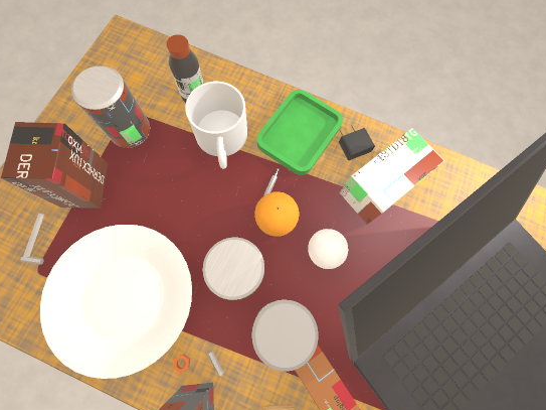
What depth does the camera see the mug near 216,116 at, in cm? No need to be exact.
57 cm

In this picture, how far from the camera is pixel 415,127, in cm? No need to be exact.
132 cm

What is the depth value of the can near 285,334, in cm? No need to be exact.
38 cm

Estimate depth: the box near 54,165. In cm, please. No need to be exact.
41 cm

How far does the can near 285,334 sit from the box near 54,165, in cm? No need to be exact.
33 cm

